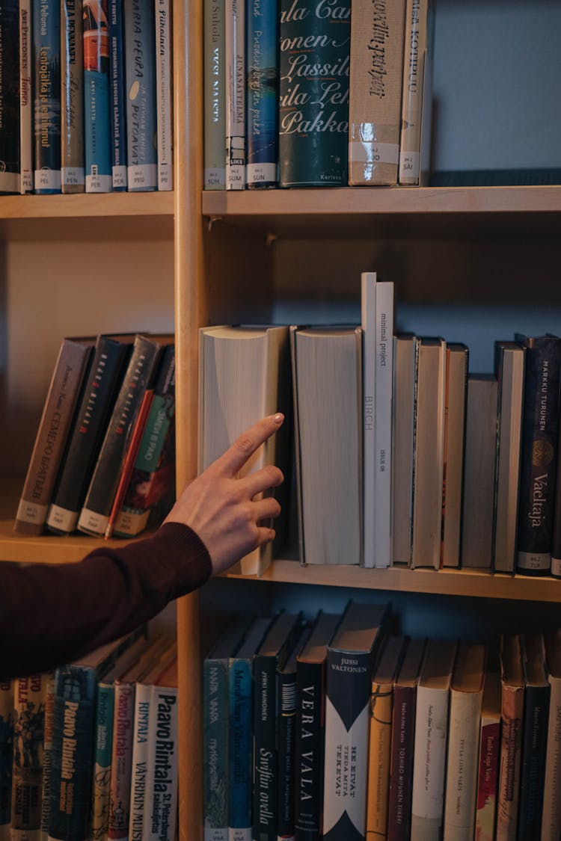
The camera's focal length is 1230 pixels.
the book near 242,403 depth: 109.2 cm
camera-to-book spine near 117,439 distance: 118.7 cm
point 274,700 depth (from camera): 117.5 cm
